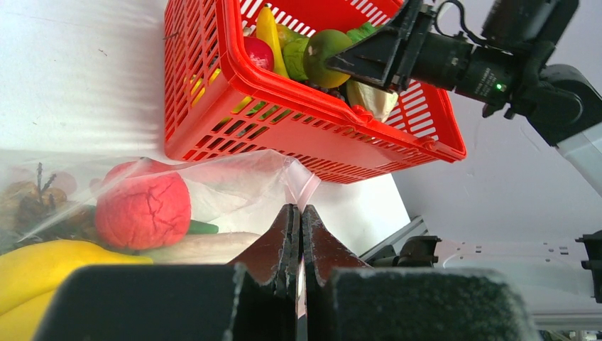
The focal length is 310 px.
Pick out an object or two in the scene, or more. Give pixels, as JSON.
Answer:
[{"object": "bag", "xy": [235, 174]}]

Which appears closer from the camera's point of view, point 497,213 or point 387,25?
point 387,25

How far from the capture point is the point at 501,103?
1.091 feet

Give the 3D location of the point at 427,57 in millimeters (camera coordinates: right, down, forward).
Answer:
(137, -134, 343)

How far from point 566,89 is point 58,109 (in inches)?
21.14

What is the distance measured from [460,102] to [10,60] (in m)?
0.828

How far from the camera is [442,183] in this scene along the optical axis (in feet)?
2.697

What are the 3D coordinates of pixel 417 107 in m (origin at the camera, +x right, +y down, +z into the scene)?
(0.209, -0.130, 0.578)

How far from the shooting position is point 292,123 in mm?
326

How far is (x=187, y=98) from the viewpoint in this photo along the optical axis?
33.4cm

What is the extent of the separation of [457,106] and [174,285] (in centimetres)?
85.3

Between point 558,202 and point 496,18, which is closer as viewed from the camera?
point 496,18

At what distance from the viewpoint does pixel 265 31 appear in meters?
0.482

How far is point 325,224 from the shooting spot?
0.587m

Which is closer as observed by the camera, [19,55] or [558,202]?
[19,55]

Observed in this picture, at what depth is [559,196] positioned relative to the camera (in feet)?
2.210

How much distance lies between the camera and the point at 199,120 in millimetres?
309

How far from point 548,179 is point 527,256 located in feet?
1.162
